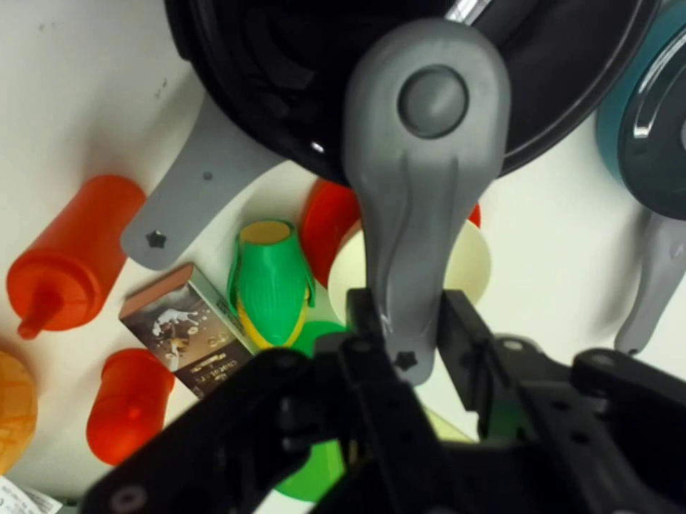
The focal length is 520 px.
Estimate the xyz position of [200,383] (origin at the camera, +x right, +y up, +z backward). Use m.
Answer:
(-0.086, -0.076, -0.310)

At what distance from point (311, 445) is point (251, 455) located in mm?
24

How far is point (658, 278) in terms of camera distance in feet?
1.001

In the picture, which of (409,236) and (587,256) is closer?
(409,236)

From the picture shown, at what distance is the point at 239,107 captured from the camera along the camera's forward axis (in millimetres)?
144

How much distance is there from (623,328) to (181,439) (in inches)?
12.13

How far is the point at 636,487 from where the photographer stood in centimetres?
7.8

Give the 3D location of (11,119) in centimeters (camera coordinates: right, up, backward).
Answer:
(-15.6, 6.5, -23.6)

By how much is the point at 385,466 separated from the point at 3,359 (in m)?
0.279

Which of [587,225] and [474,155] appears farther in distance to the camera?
[587,225]

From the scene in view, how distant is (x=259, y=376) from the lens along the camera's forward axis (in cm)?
11.3

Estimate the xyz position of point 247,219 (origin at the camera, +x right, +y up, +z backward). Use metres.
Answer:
(-0.052, 0.020, -0.280)

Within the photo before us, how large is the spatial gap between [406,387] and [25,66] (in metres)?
0.226

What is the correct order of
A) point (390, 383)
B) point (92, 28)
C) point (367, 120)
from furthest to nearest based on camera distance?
point (92, 28) > point (367, 120) > point (390, 383)

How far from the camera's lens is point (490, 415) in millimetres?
128

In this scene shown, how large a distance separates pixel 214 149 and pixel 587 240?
0.237 meters

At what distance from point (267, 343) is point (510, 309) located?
0.515 ft

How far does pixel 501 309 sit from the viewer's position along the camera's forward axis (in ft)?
1.101

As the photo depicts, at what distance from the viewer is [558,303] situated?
0.339 m

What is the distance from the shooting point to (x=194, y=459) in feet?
0.289

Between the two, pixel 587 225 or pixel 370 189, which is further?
pixel 587 225

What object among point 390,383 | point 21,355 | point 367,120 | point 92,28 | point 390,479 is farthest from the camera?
point 21,355

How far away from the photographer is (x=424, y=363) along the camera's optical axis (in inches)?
6.67
